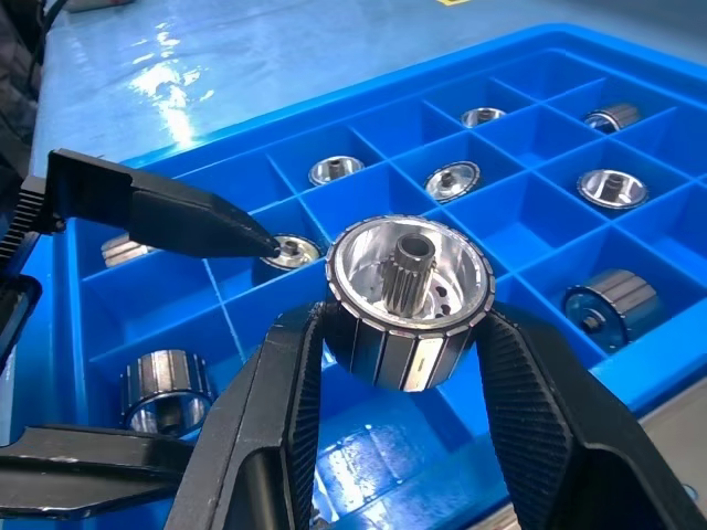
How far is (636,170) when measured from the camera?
8.69 inches

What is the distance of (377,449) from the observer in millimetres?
171

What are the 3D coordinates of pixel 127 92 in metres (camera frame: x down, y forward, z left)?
(-0.179, 0.445, 0.227)

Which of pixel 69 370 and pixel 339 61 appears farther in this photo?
pixel 339 61

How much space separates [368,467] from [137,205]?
0.126 m

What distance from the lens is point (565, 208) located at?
0.686 feet

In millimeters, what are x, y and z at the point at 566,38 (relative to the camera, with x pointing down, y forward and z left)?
(-148, 279, -143)

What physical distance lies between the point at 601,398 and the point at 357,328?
0.142ft

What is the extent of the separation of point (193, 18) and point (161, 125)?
289 mm

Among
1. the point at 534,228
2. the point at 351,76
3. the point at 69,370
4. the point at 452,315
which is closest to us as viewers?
the point at 452,315

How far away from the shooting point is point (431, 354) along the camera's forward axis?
0.087 m

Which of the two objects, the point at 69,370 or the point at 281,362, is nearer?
the point at 281,362

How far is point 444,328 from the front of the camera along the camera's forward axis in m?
0.085

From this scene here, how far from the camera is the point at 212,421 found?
6.3cm

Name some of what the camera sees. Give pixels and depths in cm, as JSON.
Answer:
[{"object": "ribbed roller", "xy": [408, 295], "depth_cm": 8.9}]

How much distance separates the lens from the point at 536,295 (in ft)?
0.561

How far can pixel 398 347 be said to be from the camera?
85mm

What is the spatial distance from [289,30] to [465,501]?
54.1cm
